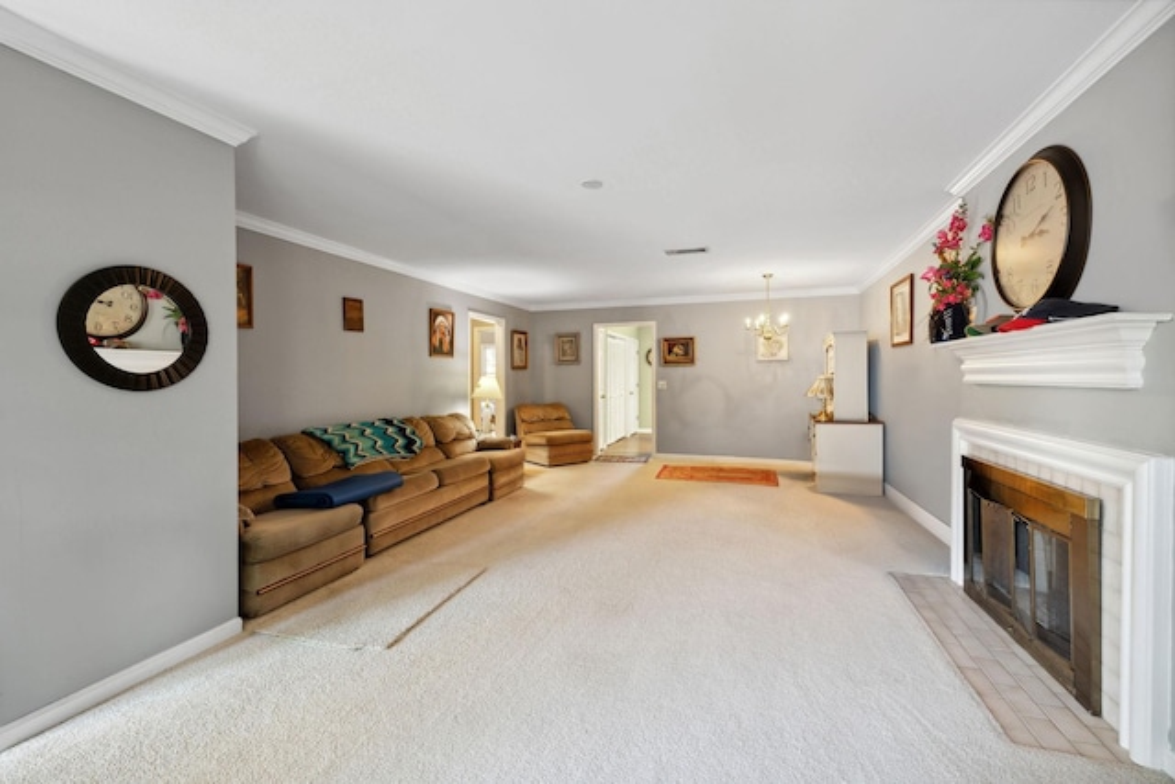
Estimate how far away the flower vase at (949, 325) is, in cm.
293.0
